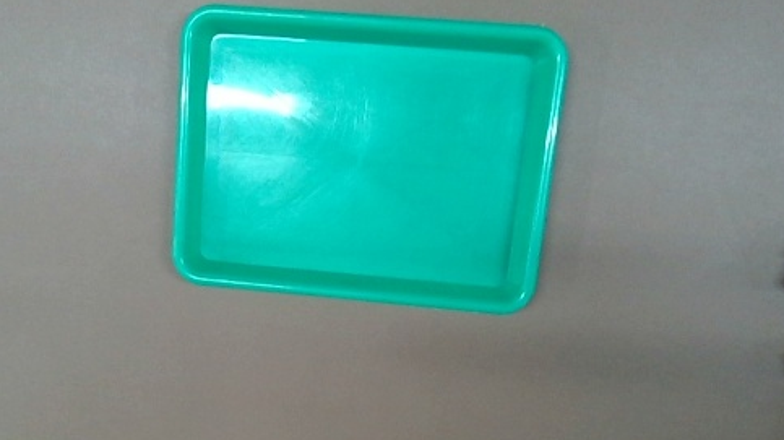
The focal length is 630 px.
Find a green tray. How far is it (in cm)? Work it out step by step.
Position in the image: (367, 156)
Edges: (179, 147), (550, 171)
Size in the image = √((550 − 179)² + (171 − 147)²) = 372 px
Physical size ≈ 33.6 cm
Distance = focal length × physical size ÷ size in the image = 630 × 33.6 ÷ 372 = 56.9 cm
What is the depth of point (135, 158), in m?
0.604
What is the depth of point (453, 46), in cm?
55.9
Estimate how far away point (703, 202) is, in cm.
57.1
